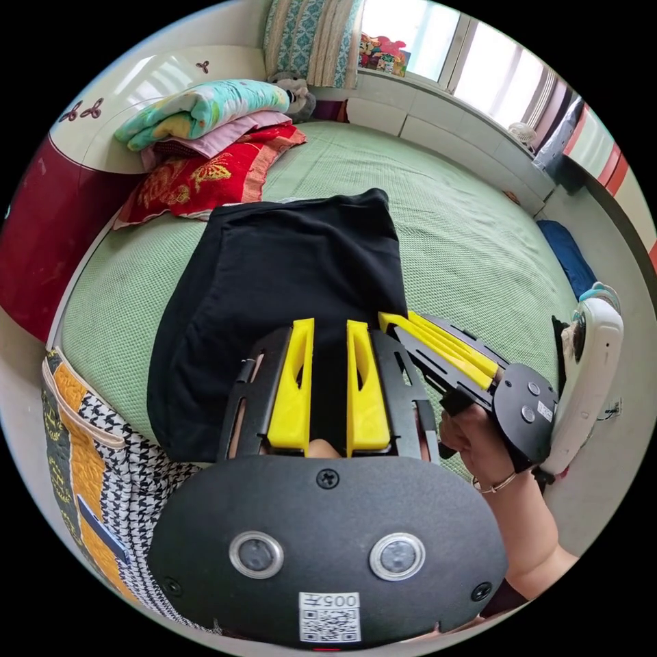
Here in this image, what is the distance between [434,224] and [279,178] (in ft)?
1.493

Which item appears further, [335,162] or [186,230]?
[335,162]

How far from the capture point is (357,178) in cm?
47.8

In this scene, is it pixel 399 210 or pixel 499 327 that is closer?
pixel 499 327

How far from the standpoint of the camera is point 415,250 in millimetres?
368

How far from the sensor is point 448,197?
1.775 feet

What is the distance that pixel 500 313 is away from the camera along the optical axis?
1.146 ft

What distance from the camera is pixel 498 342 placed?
12.54 inches

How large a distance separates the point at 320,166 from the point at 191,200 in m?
0.413

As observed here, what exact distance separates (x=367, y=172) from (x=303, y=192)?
0.926ft

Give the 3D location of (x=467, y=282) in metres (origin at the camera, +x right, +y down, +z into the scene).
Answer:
(0.306, -0.116, 0.360)

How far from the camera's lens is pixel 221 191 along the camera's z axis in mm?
329

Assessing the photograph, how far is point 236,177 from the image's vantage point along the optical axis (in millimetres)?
338

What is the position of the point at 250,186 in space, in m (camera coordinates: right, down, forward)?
(-0.201, -0.364, 0.368)

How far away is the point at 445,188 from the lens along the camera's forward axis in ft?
1.911

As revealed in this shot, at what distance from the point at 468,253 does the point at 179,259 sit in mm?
676

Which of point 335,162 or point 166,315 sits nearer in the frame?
point 166,315

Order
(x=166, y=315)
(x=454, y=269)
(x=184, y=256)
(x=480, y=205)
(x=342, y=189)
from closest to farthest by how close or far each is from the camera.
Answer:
(x=166, y=315) → (x=184, y=256) → (x=454, y=269) → (x=342, y=189) → (x=480, y=205)

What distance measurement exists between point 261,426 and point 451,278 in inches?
17.09

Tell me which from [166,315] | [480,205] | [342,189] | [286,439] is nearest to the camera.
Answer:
[286,439]

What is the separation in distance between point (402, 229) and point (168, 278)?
1.653ft

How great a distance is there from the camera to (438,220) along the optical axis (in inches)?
17.17

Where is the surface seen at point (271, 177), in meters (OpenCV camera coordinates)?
(-0.176, -0.458, 0.439)
